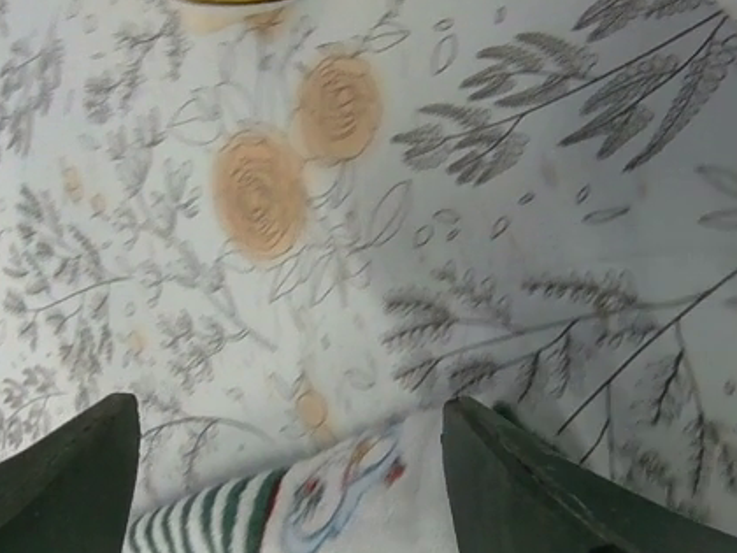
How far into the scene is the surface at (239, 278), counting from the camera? 23.7 cm.
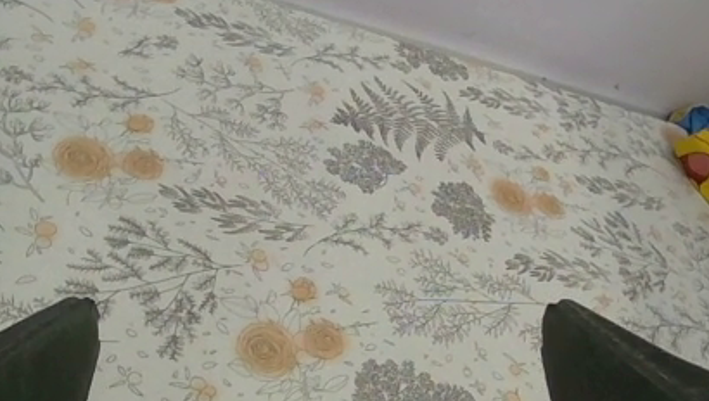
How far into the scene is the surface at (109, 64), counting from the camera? 56.7 cm.
